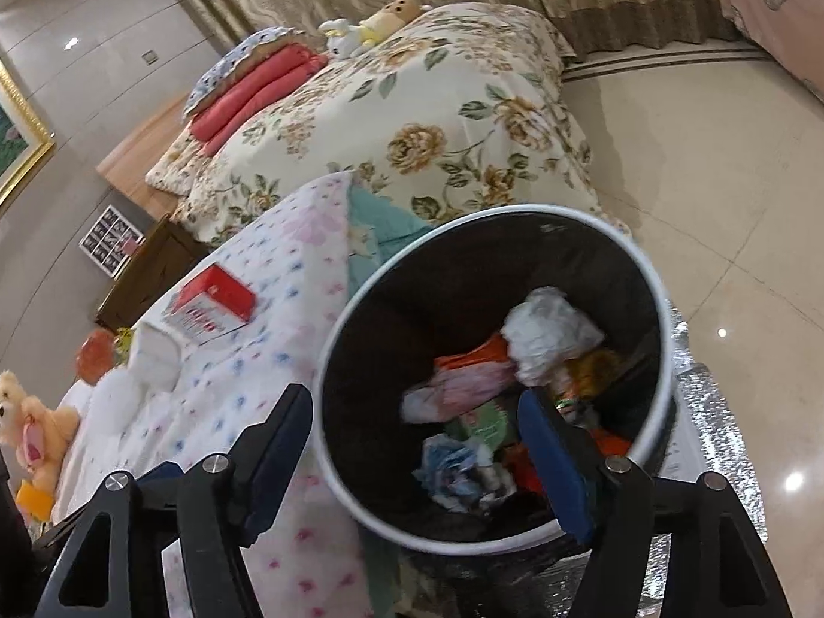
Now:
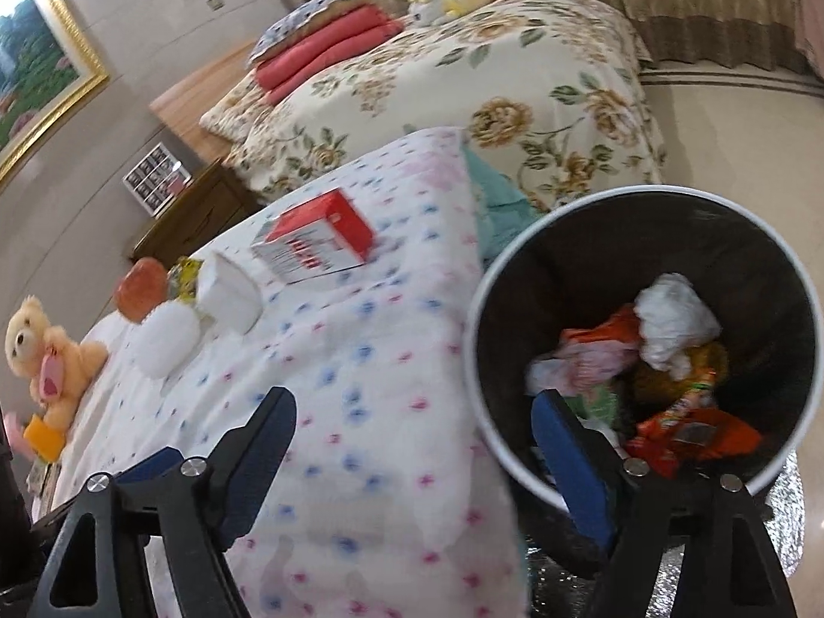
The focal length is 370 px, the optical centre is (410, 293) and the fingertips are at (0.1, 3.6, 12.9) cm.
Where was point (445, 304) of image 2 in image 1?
[294, 356]
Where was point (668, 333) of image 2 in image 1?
[536, 351]
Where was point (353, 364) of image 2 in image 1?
[233, 412]
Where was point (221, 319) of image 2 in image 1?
[150, 382]
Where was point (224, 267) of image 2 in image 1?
[149, 335]
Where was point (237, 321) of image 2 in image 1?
[161, 382]
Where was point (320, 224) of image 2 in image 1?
[202, 296]
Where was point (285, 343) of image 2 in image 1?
[191, 398]
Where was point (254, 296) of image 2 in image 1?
[174, 359]
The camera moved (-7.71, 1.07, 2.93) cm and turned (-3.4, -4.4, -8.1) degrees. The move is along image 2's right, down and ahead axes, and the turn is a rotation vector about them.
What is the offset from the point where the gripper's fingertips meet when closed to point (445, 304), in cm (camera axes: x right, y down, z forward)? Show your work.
In image 1: (294, 356)
Lens distortion: small
Corrected for the turn = (294, 356) rotated by (3.4, 4.4, 8.1) degrees = (319, 318)
Parallax in x = 319 − 445 = -126 px
Pixels from centre = 319 − 410 = -91 px
Depth = (focal length × move right − pixels from centre × move ahead) ÷ parallax = (370 × (-7.71) − (-91) × 2.93) ÷ (-126) = (-2852.7 − (-266.63)) ÷ (-126) = -2586.07 ÷ (-126) = 20.5 cm
Right of the camera = (x − centre x) × depth ÷ focal length = (445 − 410) × 20.5 ÷ 370 = 1.9 cm
Down from the camera = (y − centre y) × depth ÷ focal length = (304 − 293) × 20.5 ÷ 370 = 0.6 cm
From the fingertips = (right, down, depth) − fingertips = (1.9, 0.6, 20.5) − (0.1, 3.6, 12.9) = (1.8, -3.0, 7.6) cm
Between the fingers? no
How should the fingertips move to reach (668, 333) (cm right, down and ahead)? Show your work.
In image 1: (536, 351)
Lens distortion: too large to triangulate
Estimated depth ≈ 20.6 cm
Right of the camera ≈ 17.5 cm
Down from the camera ≈ 2.7 cm
From the fingertips = (right, down, depth) − fingertips = (17.5, 2.7, 20.6) − (0.1, 3.6, 12.9) = (17.4, -0.9, 7.7) cm
Between the fingers? no
